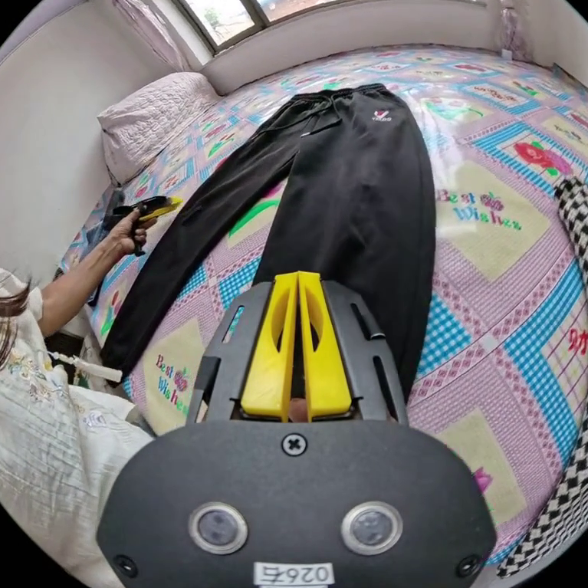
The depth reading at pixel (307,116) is 0.454m.
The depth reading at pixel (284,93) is 0.721m.
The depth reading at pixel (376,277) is 0.239m.
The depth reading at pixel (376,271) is 0.241m.
